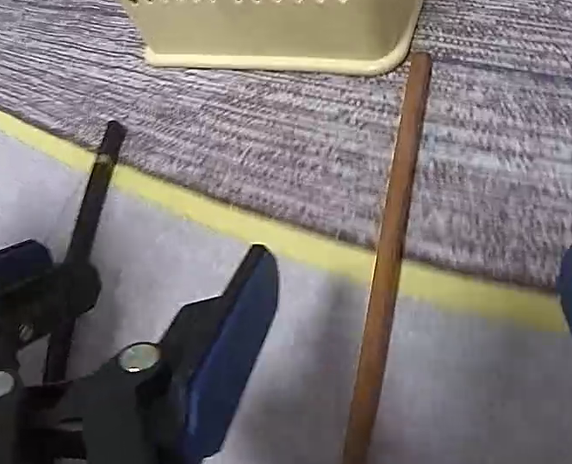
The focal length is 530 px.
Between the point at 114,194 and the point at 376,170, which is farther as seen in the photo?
the point at 114,194

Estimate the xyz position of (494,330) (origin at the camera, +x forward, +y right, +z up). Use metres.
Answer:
(0.139, 0.057, -0.029)

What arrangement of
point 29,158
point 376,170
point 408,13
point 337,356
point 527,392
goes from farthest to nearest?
point 29,158
point 408,13
point 376,170
point 337,356
point 527,392

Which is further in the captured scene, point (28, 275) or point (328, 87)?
point (328, 87)

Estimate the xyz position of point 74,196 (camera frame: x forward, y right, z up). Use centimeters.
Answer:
(22.1, -9.4, 1.1)

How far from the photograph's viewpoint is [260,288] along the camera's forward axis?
0.376 ft

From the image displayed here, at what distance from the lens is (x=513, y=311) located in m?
0.140

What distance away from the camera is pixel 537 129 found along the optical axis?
16.4 cm

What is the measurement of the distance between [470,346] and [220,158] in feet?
0.380

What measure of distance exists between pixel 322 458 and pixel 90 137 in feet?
0.574

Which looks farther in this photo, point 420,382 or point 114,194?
point 114,194

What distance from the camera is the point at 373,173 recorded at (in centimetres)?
17.8

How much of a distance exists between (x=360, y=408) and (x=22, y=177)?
19.3 centimetres

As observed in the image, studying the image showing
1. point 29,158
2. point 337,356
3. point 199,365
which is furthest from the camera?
point 29,158

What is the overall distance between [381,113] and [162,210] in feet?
0.299

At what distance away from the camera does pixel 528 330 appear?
136 millimetres

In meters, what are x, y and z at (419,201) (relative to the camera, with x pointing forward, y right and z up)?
(0.167, 0.043, 0.009)

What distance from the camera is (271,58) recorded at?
0.711 ft

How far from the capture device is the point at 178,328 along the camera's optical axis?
96 millimetres

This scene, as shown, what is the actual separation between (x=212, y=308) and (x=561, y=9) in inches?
7.38

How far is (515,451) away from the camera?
0.122 meters

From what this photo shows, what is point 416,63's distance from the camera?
0.193 meters

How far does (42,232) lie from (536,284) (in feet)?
0.637
